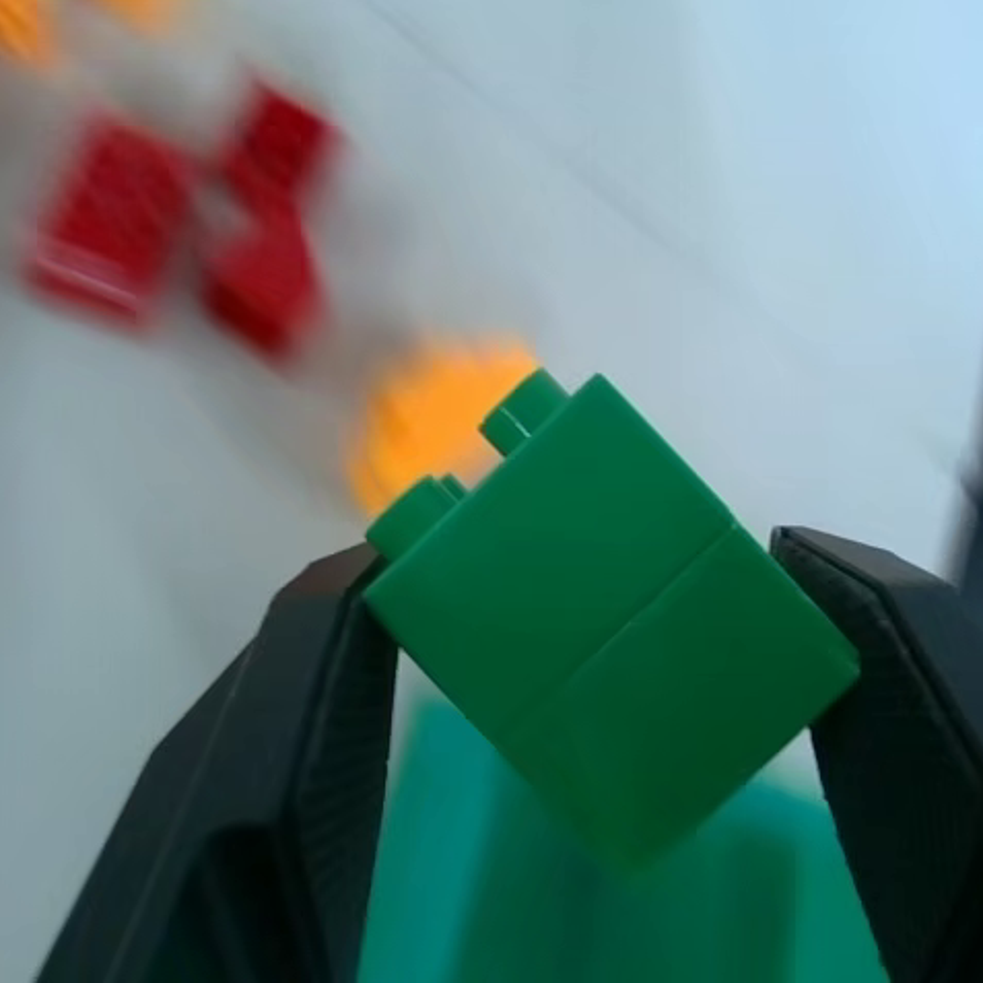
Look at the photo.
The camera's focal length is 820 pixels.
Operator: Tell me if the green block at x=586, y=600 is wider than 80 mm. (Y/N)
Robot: N.
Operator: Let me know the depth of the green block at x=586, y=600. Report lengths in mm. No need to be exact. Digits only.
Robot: 80
